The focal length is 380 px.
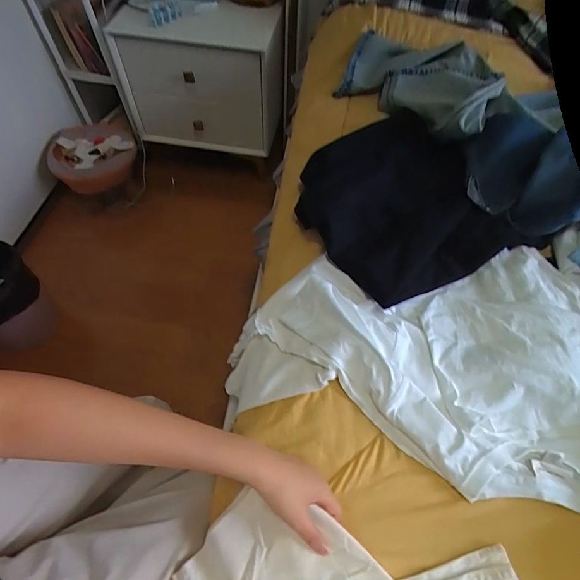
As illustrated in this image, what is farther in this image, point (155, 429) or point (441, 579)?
point (441, 579)

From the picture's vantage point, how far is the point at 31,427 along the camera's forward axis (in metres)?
0.289

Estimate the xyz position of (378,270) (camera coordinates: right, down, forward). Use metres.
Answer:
(0.130, -0.029, 0.554)

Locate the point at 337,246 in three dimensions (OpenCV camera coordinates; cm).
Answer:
(7.1, -6.4, 55.8)

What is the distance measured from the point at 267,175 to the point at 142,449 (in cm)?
109.5

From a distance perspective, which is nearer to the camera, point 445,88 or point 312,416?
point 312,416

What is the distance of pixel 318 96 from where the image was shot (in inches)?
31.11

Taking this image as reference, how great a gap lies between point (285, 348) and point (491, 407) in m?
0.273

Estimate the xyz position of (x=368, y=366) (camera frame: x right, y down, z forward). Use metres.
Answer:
(0.100, 0.098, 0.479)

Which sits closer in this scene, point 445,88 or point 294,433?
point 294,433

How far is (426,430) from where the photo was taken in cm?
45.2

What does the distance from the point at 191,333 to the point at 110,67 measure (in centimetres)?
85.7

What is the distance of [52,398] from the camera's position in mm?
304

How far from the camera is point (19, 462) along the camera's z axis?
1.476 ft

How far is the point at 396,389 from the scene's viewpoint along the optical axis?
1.524 feet

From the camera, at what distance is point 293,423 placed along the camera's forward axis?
0.474m

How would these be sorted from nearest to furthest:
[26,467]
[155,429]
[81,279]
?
[155,429] < [26,467] < [81,279]

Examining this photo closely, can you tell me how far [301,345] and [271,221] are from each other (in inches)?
11.64

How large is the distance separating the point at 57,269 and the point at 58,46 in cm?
70.1

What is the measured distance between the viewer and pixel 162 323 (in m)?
1.076

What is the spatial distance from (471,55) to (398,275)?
20.73 inches

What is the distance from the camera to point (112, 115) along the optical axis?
1.333 meters

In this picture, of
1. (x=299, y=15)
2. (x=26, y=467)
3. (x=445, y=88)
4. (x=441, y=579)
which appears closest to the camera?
(x=441, y=579)
